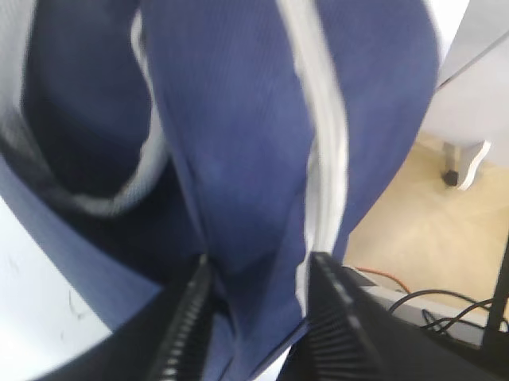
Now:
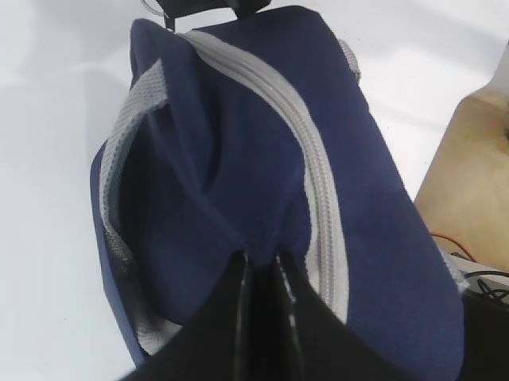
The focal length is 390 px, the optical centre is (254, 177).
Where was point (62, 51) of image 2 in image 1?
out of view
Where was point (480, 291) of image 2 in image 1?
[424, 322]
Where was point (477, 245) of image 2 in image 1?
[418, 284]
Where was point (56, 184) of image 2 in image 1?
out of view
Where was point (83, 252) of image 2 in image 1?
out of view
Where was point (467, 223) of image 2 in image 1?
[407, 261]
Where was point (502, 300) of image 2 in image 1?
[448, 331]
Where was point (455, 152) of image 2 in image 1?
[395, 191]
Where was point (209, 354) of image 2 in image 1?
on the gripper
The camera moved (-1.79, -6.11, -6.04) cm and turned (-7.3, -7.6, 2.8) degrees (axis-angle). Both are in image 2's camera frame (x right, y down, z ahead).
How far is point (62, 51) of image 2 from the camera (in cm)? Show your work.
In image 1: out of view, so can't triangulate
Estimated depth ≈ 40.2 cm
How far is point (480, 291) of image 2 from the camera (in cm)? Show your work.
In image 1: (424, 322)
Lens distortion: small
With the camera's turn undone = (424, 322) rotated by (7.3, 7.6, -2.8) degrees = (488, 266)
Parallax in y = 266 - 291 = -25 px
Pixels from centre = 266 - 177 = 89 px
Depth = (focal length · move down - pixels from centre · move ahead) / parallax = (390 · (-6.11) - 89 · (-6.04)) / (-25) = (-2382.9 - (-537.56)) / (-25) = -1845.34 / (-25) = 73.8 cm
